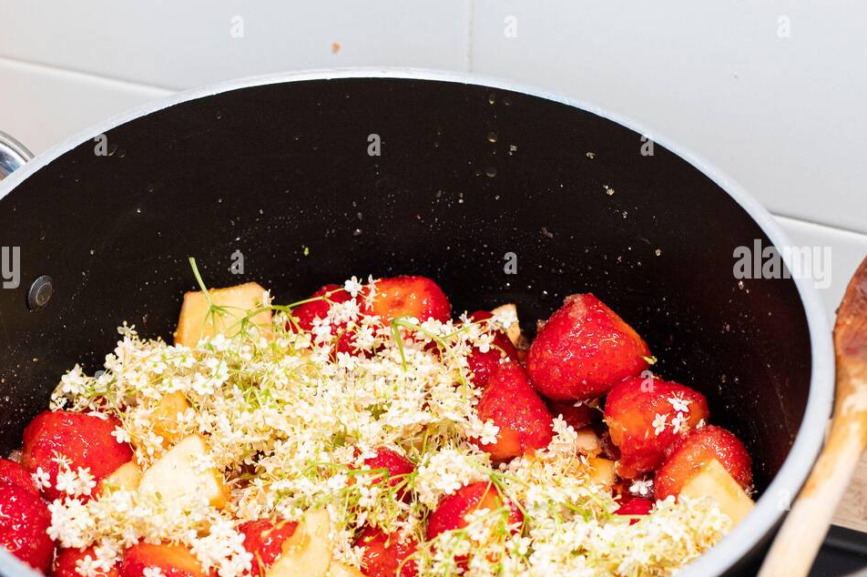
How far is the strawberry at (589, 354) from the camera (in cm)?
35.5
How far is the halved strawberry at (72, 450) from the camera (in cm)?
34.4
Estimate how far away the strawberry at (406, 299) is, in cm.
38.0
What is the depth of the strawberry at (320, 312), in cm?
38.6
